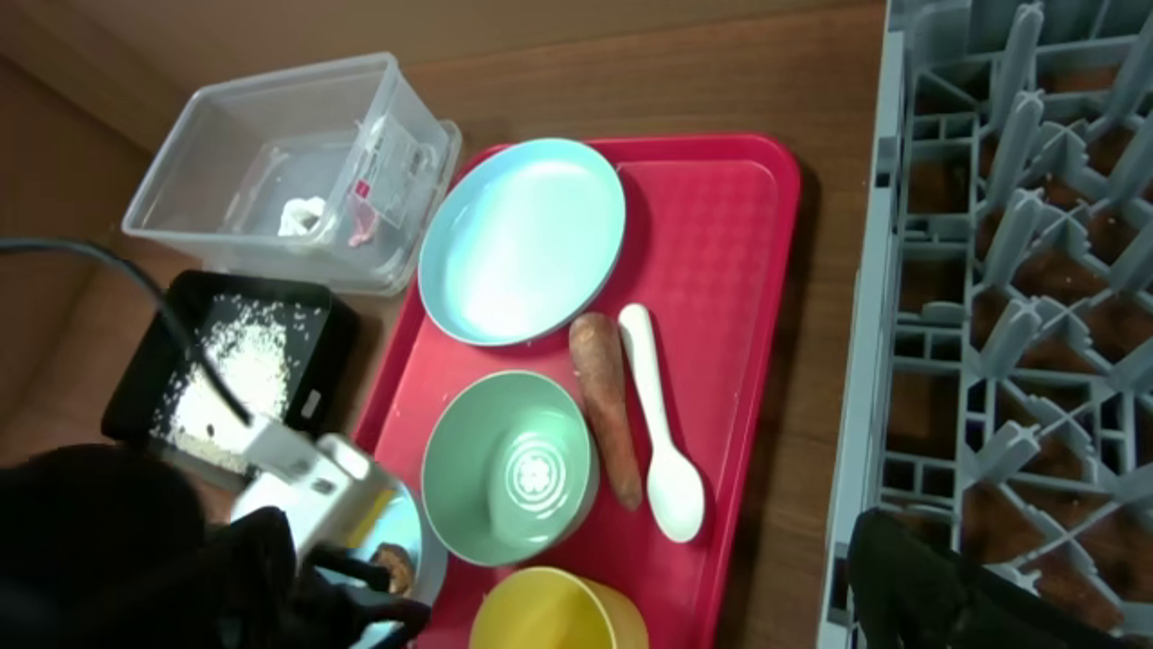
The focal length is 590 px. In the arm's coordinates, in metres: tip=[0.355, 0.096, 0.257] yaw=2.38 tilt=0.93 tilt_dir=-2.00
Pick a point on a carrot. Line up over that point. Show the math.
Carrot: pixel (595, 336)
Going straight down, the gripper lands at: (764, 578)
Error right in the picture: about -0.085 m
Error up in the picture: about 0.146 m
Picture right, in the arm's axes = (cos(yaw), sin(yaw)) = (cos(2.38), sin(2.38)) = (-0.724, 0.690)
Picture up, in the arm's axes = (-sin(yaw), cos(yaw)) = (-0.690, -0.724)
Move = error right * picture right + error up * picture up = -0.085 * (-0.724, 0.690) + 0.146 * (-0.690, -0.724) = (-0.039, -0.164) m
Goal = tip + move = (0.355, 0.096) + (-0.039, -0.164) = (0.316, -0.068) m
Distance to move = sqrt((-0.039)^2 + (-0.164)^2) = 0.169 m
Lined up to begin with (within 0.02 m)? 0.169 >= 0.02, so no
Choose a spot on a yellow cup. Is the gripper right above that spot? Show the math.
Yellow cup: pixel (550, 610)
Going straight down, the gripper lands at: (764, 578)
Error right in the picture: about -0.111 m
Error up in the picture: about -0.017 m
Picture right, in the arm's axes = (cos(yaw), sin(yaw)) = (cos(2.38), sin(2.38)) = (-0.724, 0.690)
Picture up, in the arm's axes = (-sin(yaw), cos(yaw)) = (-0.690, -0.724)
Move = error right * picture right + error up * picture up = -0.111 * (-0.724, 0.690) + (-0.017) * (-0.690, -0.724) = (0.092, -0.064) m
Goal = tip + move = (0.355, 0.096) + (0.092, -0.064) = (0.447, 0.032) m
Distance to move = sqrt(0.092^2 + (-0.064)^2) = 0.112 m
Lined up (within 0.02 m)? 0.112 >= 0.02, so no
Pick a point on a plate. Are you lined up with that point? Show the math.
Plate: pixel (526, 231)
Going straight down, the gripper lands at: (764, 578)
Error right in the picture: about -0.156 m
Error up in the picture: about 0.263 m
Picture right, in the arm's axes = (cos(yaw), sin(yaw)) = (cos(2.38), sin(2.38)) = (-0.724, 0.690)
Picture up, in the arm's axes = (-sin(yaw), cos(yaw)) = (-0.690, -0.724)
Move = error right * picture right + error up * picture up = -0.156 * (-0.724, 0.690) + 0.263 * (-0.690, -0.724) = (-0.069, -0.298) m
Goal = tip + move = (0.355, 0.096) + (-0.069, -0.298) = (0.286, -0.202) m
Distance to move = sqrt((-0.069)^2 + (-0.298)^2) = 0.306 m
Lined up (within 0.02 m)? 0.306 >= 0.02, so no
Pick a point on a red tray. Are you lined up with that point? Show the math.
Red tray: pixel (710, 182)
Going straight down, the gripper lands at: (764, 578)
Error right in the picture: about -0.005 m
Error up in the picture: about 0.266 m
Picture right, in the arm's axes = (cos(yaw), sin(yaw)) = (cos(2.38), sin(2.38)) = (-0.724, 0.690)
Picture up, in the arm's axes = (-sin(yaw), cos(yaw)) = (-0.690, -0.724)
Move = error right * picture right + error up * picture up = -0.005 * (-0.724, 0.690) + 0.266 * (-0.690, -0.724) = (-0.180, -0.196) m
Goal = tip + move = (0.355, 0.096) + (-0.180, -0.196) = (0.175, -0.100) m
Distance to move = sqrt((-0.180)^2 + (-0.196)^2) = 0.266 m
Lined up (within 0.02 m)? 0.266 >= 0.02, so no
